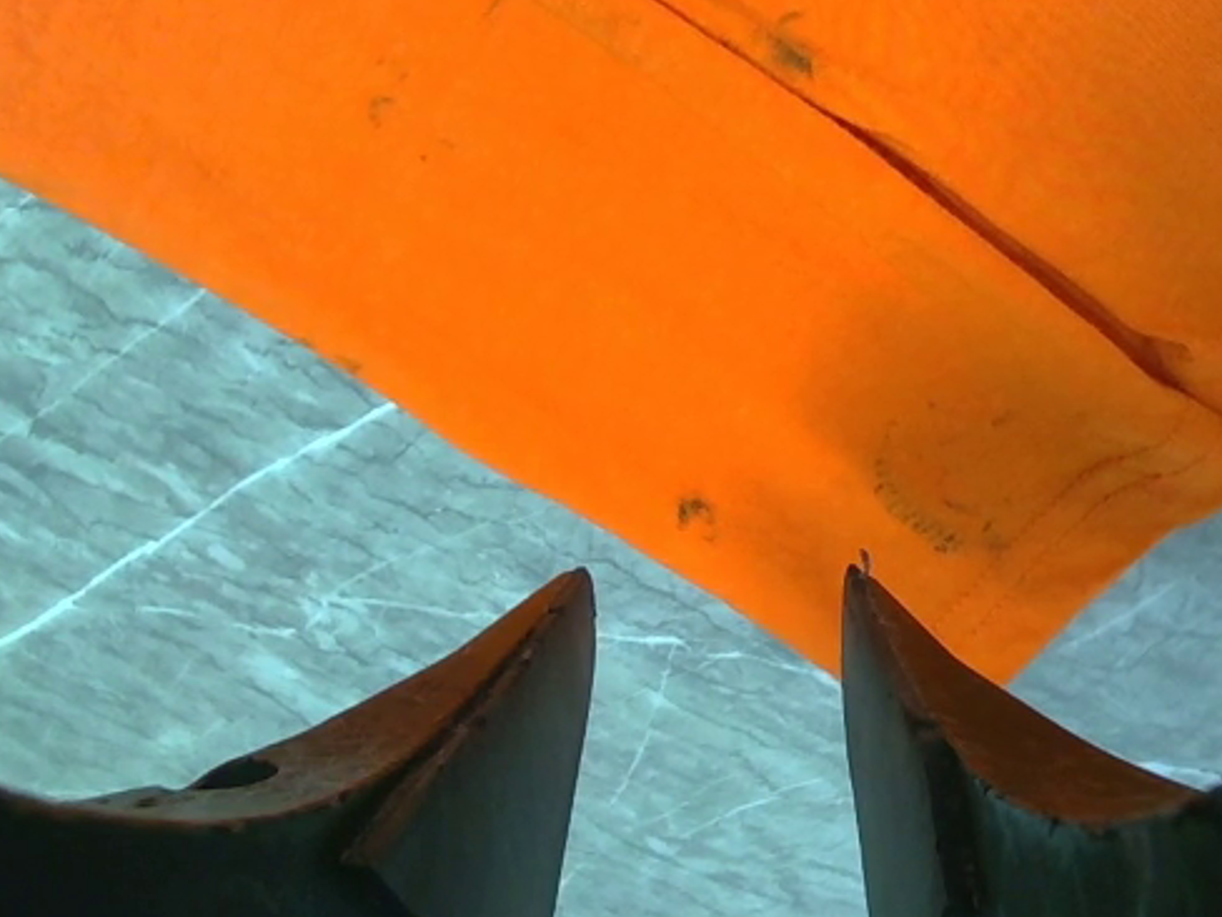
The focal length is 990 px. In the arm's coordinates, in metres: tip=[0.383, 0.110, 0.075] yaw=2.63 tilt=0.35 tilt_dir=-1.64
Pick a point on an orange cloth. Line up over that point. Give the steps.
Orange cloth: pixel (815, 221)
Spot straight below the gripper: (769, 418)
Error right in the picture ≈ 0.008 m
Error up in the picture ≈ 0.041 m
Picture right, in the arm's axes = (cos(yaw), sin(yaw)) = (cos(2.63), sin(2.63)) = (-0.872, 0.490)
Picture up, in the arm's axes = (-sin(yaw), cos(yaw)) = (-0.490, -0.872)
Move = error right × picture right + error up × picture up = 0.008 × (-0.872, 0.490) + 0.041 × (-0.490, -0.872) = (-0.027, -0.032) m
Target = tip + move = (0.383, 0.110) + (-0.027, -0.032) = (0.356, 0.078) m
Distance to move = √((-0.027)² + (-0.032)²) = 0.042 m
Lined up before moving (within 0.02 m)? 0.042 ≥ 0.02, so no
